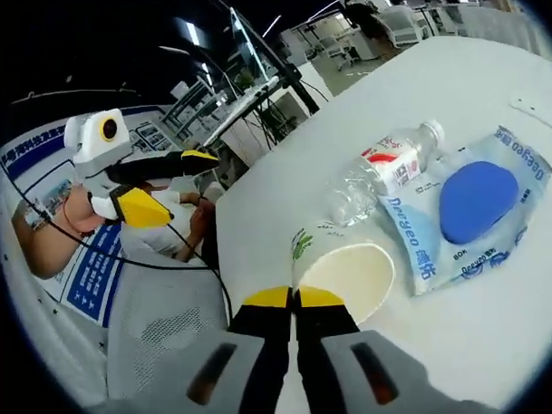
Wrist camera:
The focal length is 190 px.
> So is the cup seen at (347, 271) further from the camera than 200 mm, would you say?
no
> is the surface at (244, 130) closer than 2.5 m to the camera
yes
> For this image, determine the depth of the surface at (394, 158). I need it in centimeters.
I'd estimate 16 cm.
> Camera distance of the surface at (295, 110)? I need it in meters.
Depth: 1.79 m.
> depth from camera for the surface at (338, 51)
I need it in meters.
3.04 m from the camera.
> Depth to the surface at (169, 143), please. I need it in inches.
Approximately 153 in.
